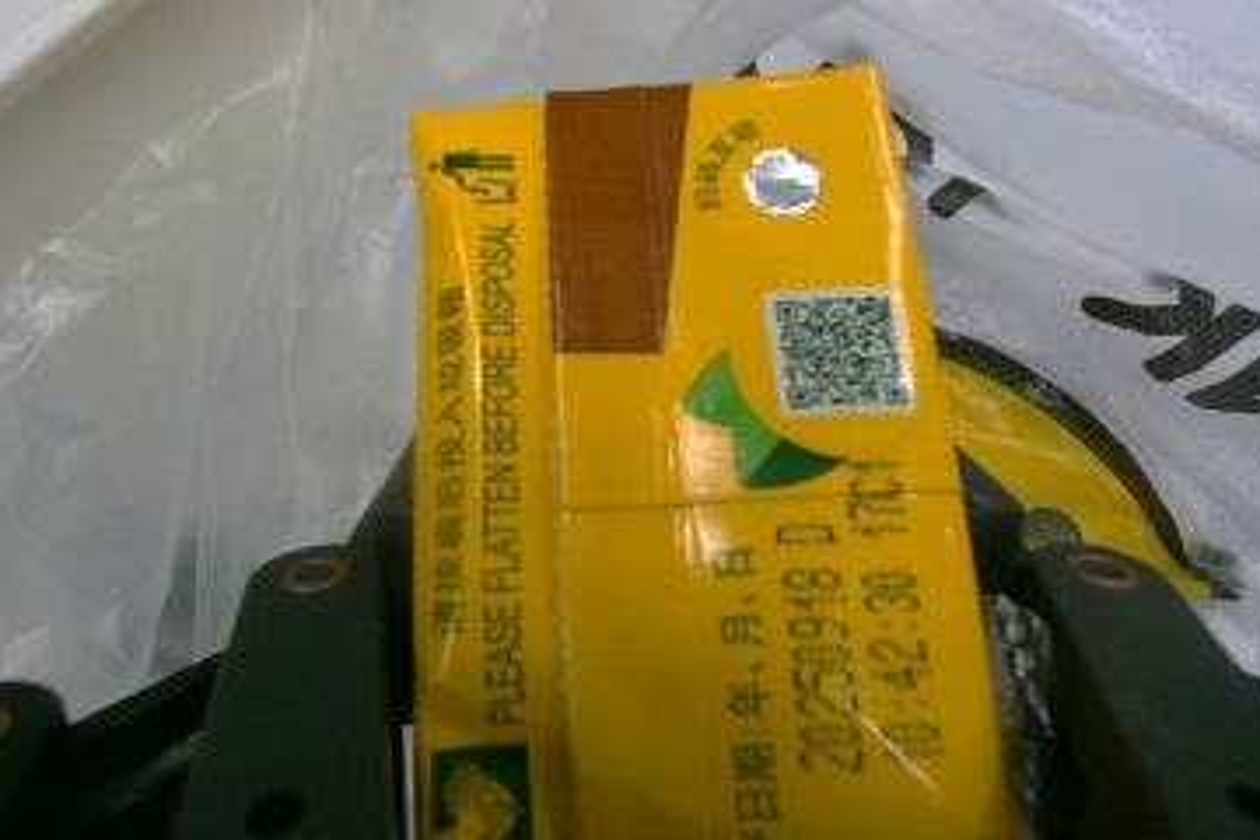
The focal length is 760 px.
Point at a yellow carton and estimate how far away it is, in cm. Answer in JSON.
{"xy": [701, 666], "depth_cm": 6.5}
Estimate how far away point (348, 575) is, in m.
0.073
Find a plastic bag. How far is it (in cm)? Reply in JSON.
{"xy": [145, 383], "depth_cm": 11.5}
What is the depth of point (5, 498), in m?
0.104
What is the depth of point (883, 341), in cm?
7.1
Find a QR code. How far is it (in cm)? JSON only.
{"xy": [838, 330], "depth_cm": 7.1}
